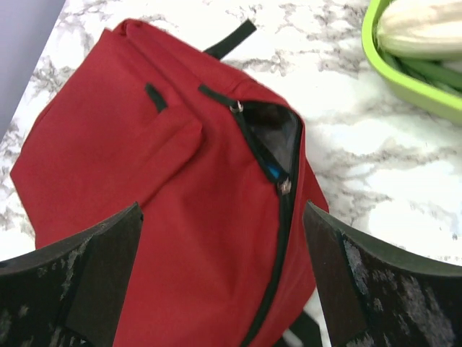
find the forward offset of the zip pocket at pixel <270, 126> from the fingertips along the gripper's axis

7.0 inches

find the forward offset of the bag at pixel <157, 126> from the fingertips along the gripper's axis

5.0 inches

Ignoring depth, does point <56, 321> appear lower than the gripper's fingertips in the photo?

yes

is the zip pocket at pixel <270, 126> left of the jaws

no

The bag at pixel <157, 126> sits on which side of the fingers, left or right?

left

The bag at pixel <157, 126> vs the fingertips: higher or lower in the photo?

higher

